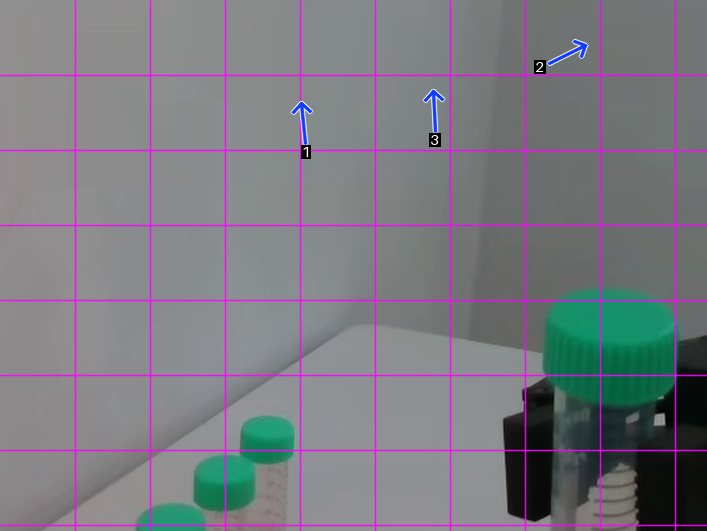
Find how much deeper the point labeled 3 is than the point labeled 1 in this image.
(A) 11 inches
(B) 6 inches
A

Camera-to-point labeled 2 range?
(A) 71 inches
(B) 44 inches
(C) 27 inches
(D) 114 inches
B

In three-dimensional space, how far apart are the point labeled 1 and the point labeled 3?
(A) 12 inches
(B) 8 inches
A

